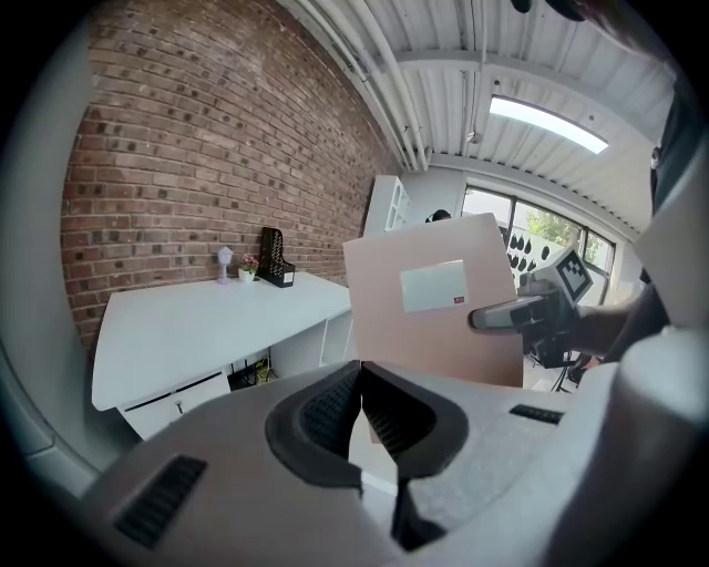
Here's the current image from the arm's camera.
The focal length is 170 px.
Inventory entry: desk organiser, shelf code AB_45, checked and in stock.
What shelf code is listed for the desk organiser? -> The shelf code listed for the desk organiser is AB_45.
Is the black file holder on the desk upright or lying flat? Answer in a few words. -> Standing upright
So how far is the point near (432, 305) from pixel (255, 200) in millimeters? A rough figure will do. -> 1026 mm
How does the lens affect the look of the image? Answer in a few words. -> Fisheye distortion with dark corners
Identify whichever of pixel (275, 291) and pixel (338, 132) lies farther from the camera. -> pixel (338, 132)
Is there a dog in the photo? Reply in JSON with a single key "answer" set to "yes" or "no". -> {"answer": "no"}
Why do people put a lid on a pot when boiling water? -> A lid keeps heat in, so the water boils faster.
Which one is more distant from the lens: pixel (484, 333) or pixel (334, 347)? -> pixel (334, 347)
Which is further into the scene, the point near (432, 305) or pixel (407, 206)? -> pixel (407, 206)
